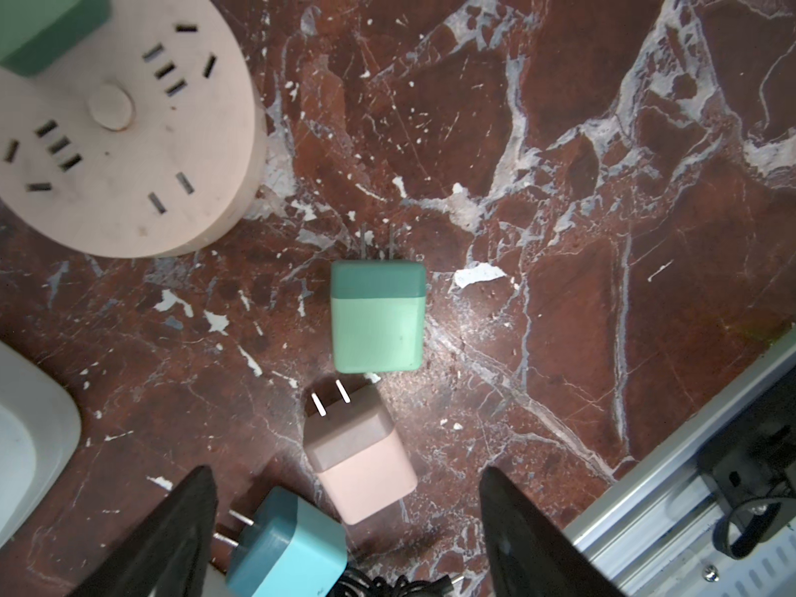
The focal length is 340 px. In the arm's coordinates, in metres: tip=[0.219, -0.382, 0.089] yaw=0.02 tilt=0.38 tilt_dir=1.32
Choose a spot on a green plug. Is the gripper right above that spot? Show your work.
Green plug: at (377, 318)
Spot straight below the gripper: (332, 385)
Offset right in the image ≈ 0.019 m
Offset up in the image ≈ 0.038 m
Image right, in the arm's axes = (cos(yaw), sin(yaw)) = (cos(0.02), sin(0.02)) = (1.000, 0.020)
Image up, in the arm's axes = (-sin(yaw), cos(yaw)) = (-0.020, 1.000)
Move = offset right * image right + offset up * image up = 0.019 * (1.000, 0.020) + 0.038 * (-0.020, 1.000) = (0.018, 0.038) m
Goal = tip + move = (0.219, -0.382) + (0.018, 0.038) = (0.237, -0.344) m
Distance to move = sqrt(0.018^2 + 0.038^2) = 0.042 m
Lined up (within 0.02 m)? 0.042 >= 0.02, so no
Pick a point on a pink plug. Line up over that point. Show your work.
Pink plug: at (359, 456)
Spot straight below the gripper: (332, 385)
Offset right in the image ≈ 0.011 m
Offset up in the image ≈ -0.022 m
Image right, in the arm's axes = (cos(yaw), sin(yaw)) = (cos(0.02), sin(0.02)) = (1.000, 0.020)
Image up, in the arm's axes = (-sin(yaw), cos(yaw)) = (-0.020, 1.000)
Move = offset right * image right + offset up * image up = 0.011 * (1.000, 0.020) + (-0.022) * (-0.020, 1.000) = (0.011, -0.022) m
Goal = tip + move = (0.219, -0.382) + (0.011, -0.022) = (0.230, -0.404) m
Distance to move = sqrt(0.011^2 + (-0.022)^2) = 0.025 m
Lined up before moving (within 0.02 m)? 0.025 >= 0.02, so no
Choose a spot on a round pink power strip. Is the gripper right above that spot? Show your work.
Round pink power strip: at (109, 125)
Spot straight below the gripper: (332, 385)
Offset right in the image ≈ -0.081 m
Offset up in the image ≈ 0.107 m
Image right, in the arm's axes = (cos(yaw), sin(yaw)) = (cos(0.02), sin(0.02)) = (1.000, 0.020)
Image up, in the arm's axes = (-sin(yaw), cos(yaw)) = (-0.020, 1.000)
Move = offset right * image right + offset up * image up = -0.081 * (1.000, 0.020) + 0.107 * (-0.020, 1.000) = (-0.083, 0.105) m
Goal = tip + move = (0.219, -0.382) + (-0.083, 0.105) = (0.136, -0.277) m
Distance to move = sqrt((-0.083)^2 + 0.105^2) = 0.134 m
Lined up (within 0.02 m)? 0.134 >= 0.02, so no
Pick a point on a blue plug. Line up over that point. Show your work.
Blue plug: at (285, 542)
Spot straight below the gripper: (332, 385)
Offset right in the image ≈ -0.023 m
Offset up in the image ≈ -0.060 m
Image right, in the arm's axes = (cos(yaw), sin(yaw)) = (cos(0.02), sin(0.02)) = (1.000, 0.020)
Image up, in the arm's axes = (-sin(yaw), cos(yaw)) = (-0.020, 1.000)
Move = offset right * image right + offset up * image up = -0.023 * (1.000, 0.020) + (-0.060) * (-0.020, 1.000) = (-0.022, -0.060) m
Goal = tip + move = (0.219, -0.382) + (-0.022, -0.060) = (0.197, -0.442) m
Distance to move = sqrt((-0.022)^2 + (-0.060)^2) = 0.064 m
Lined up before moving (within 0.02 m)? 0.064 >= 0.02, so no
